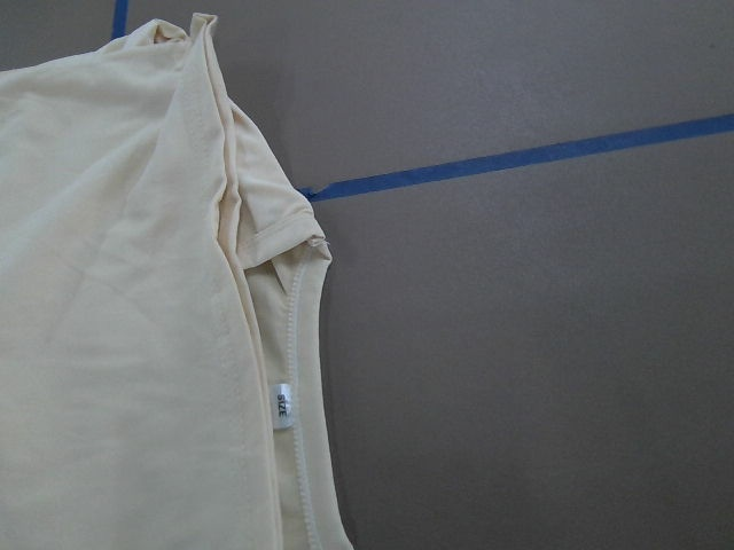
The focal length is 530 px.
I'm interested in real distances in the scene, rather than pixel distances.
Operator: Measure the point at (613, 523) to the point at (517, 359), straight line.
Robot: about 7.5 cm
Operator: Measure the point at (489, 225) to the point at (133, 317), straight line.
Robot: about 19.0 cm
Operator: Measure the point at (435, 410) to the point at (412, 406), straight line.
Robot: about 1.1 cm
Operator: What depth does the camera see the point at (435, 410) at?
Robot: about 24.1 cm
Operator: I want to know how far the point at (133, 317) is from the camera.
Robot: about 27.4 cm
